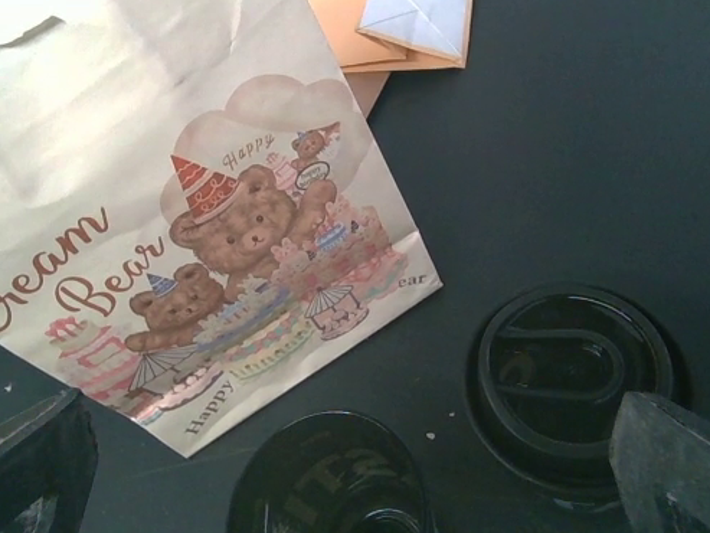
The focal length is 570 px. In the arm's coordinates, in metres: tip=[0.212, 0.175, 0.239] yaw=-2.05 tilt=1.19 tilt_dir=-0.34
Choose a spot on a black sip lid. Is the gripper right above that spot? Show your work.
Black sip lid: pixel (562, 352)
Going straight down, the gripper lands: below the image
Offset right in the image ≈ 0.044 m
Offset up in the image ≈ 0.071 m
Image right, in the arm's axes = (cos(yaw), sin(yaw)) = (cos(-2.05), sin(-2.05)) = (-0.461, -0.887)
Image up, in the arm's axes = (-sin(yaw), cos(yaw)) = (0.887, -0.461)
Move = offset right * image right + offset up * image up = 0.044 * (-0.461, -0.887) + 0.071 * (0.887, -0.461) = (0.043, -0.072) m
New position = tip + move = (0.212, 0.175) + (0.043, -0.072) = (0.255, 0.103) m
Distance to move = sqrt(0.043^2 + (-0.072)^2) = 0.084 m
Lined up (within 0.02 m)? 0.084 >= 0.02, so no
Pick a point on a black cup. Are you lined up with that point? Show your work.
Black cup: pixel (329, 499)
Going straight down, the gripper lands: below the image
Offset right in the image ≈ -0.083 m
Offset up in the image ≈ 0.048 m
Image right, in the arm's axes = (cos(yaw), sin(yaw)) = (cos(-2.05), sin(-2.05)) = (-0.461, -0.887)
Image up, in the arm's axes = (-sin(yaw), cos(yaw)) = (0.887, -0.461)
Move = offset right * image right + offset up * image up = -0.083 * (-0.461, -0.887) + 0.048 * (0.887, -0.461) = (0.081, 0.051) m
New position = tip + move = (0.212, 0.175) + (0.081, 0.051) = (0.293, 0.226) m
Distance to move = sqrt(0.081^2 + 0.051^2) = 0.096 m
Lined up (within 0.02 m)? 0.096 >= 0.02, so no
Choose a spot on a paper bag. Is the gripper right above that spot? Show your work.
Paper bag: pixel (138, 186)
Going straight down, the gripper lands: below the image
Offset right in the image ≈ -0.112 m
Offset up in the image ≈ 0.136 m
Image right, in the arm's axes = (cos(yaw), sin(yaw)) = (cos(-2.05), sin(-2.05)) = (-0.461, -0.887)
Image up, in the arm's axes = (-sin(yaw), cos(yaw)) = (0.887, -0.461)
Move = offset right * image right + offset up * image up = -0.112 * (-0.461, -0.887) + 0.136 * (0.887, -0.461) = (0.172, 0.037) m
New position = tip + move = (0.212, 0.175) + (0.172, 0.037) = (0.384, 0.212) m
Distance to move = sqrt(0.172^2 + 0.037^2) = 0.176 m
Lined up (within 0.02 m)? 0.176 >= 0.02, so no
